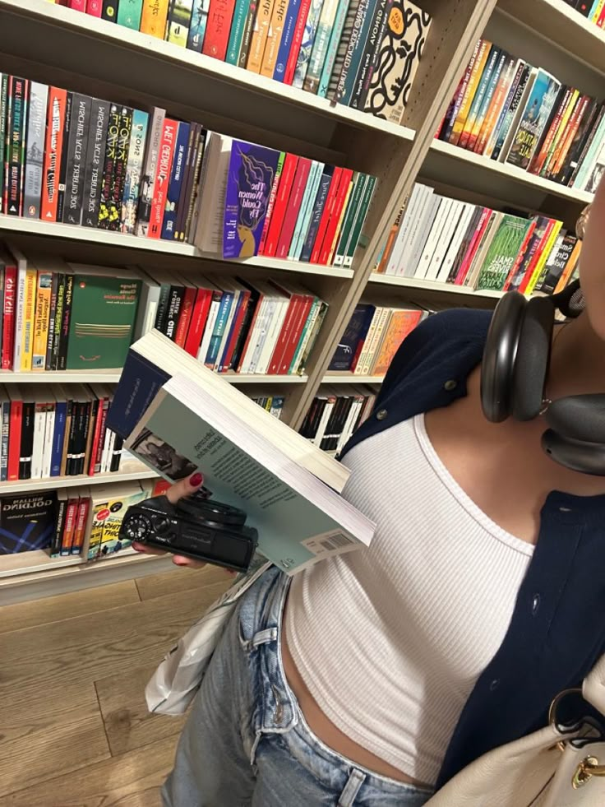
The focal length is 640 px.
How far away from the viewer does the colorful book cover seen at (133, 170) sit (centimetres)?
89.8 centimetres
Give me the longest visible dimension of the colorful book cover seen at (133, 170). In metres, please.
0.173 metres
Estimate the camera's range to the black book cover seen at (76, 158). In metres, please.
0.856 metres
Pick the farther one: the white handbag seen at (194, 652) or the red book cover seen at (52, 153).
the red book cover
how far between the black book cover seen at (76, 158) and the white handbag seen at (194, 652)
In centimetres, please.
65.2 centimetres
